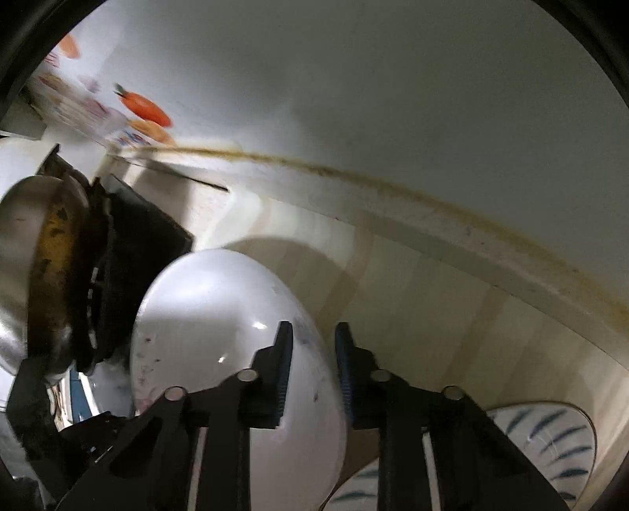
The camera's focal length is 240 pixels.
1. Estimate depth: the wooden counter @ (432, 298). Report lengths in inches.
5 inches
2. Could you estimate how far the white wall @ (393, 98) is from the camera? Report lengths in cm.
6 centimetres
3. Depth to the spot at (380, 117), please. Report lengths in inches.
3 inches
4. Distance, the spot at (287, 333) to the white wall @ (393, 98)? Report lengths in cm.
10 centimetres
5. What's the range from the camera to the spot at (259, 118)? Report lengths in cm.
11 centimetres
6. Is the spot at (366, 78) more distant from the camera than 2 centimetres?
Yes
